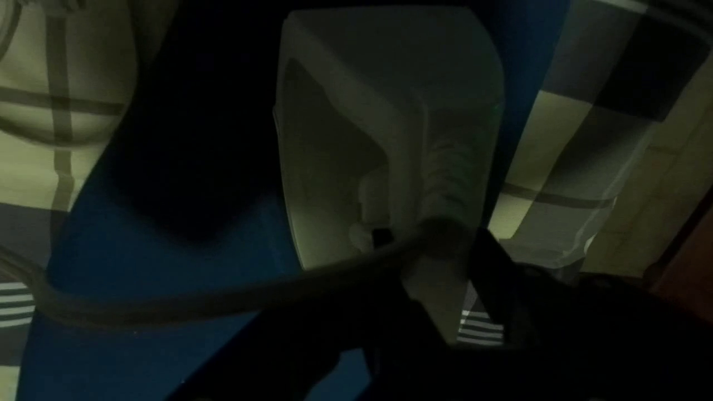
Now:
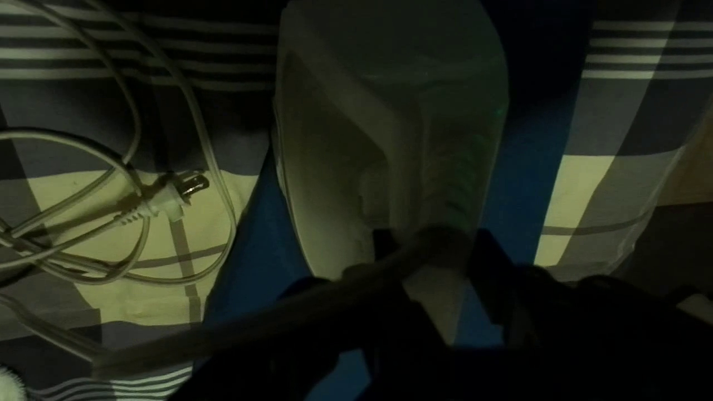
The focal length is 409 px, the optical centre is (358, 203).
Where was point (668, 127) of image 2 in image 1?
[649, 86]
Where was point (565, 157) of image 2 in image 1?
[541, 91]
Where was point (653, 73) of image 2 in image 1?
[646, 8]
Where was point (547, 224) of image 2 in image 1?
[509, 180]
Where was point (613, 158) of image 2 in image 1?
[590, 107]
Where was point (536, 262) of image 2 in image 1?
[490, 228]
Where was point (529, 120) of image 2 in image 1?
[512, 25]
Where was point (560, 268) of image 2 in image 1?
[514, 244]
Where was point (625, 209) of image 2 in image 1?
[592, 182]
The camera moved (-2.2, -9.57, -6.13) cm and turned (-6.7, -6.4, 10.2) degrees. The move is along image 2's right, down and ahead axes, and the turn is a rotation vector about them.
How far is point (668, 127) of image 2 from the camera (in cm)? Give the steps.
Match in image 1: (649, 86)
Lens distortion: small
Corrected for the turn = (649, 86) rotated by (6.7, 6.4, -10.2) degrees = (707, -44)
Disparity in y = -44 - 127 = -171 px
Pixels from centre = -44 - 203 = -247 px
Depth = (focal length * move down - pixels from centre * move ahead) / disparity = (409 * (-9.57) - (-247) * (-6.13)) / (-171) = (-3914.13 - 1514.11) / (-171) = -5428.24 / (-171) = 31.7 cm
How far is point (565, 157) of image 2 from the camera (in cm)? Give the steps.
Match in image 1: (541, 91)
Lens distortion: small
Corrected for the turn = (541, 91) rotated by (6.7, 6.4, -10.2) degrees = (579, -9)
Disparity in y = -9 - 157 = -166 px
Pixels from centre = -9 - 203 = -212 px
Depth = (focal length * move down - pixels from centre * move ahead) / disparity = (409 * (-9.57) - (-212) * (-6.13)) / (-166) = (-3914.13 - 1299.56) / (-166) = -5213.69 / (-166) = 31.4 cm
